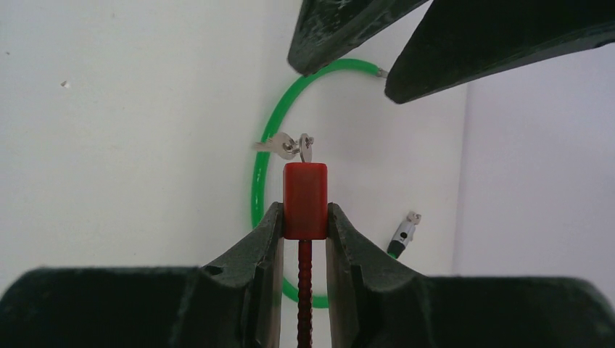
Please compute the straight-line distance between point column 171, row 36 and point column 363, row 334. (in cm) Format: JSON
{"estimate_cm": 24.5}
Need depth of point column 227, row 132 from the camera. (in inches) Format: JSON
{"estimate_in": 10.5}
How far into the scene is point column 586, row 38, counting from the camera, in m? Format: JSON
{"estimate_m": 0.099}
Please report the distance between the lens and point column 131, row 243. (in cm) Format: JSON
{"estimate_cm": 22.0}
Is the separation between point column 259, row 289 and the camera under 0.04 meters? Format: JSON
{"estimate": false}
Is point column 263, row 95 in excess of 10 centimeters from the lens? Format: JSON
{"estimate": true}
